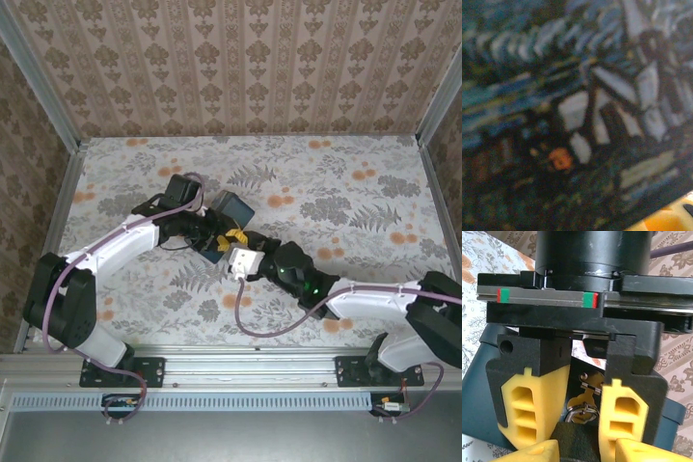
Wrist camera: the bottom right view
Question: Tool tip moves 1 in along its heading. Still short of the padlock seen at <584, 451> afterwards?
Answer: Nope.

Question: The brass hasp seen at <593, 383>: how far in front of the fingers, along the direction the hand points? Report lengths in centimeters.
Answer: 6.5 cm.

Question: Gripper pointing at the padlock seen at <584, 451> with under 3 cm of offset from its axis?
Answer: Yep.

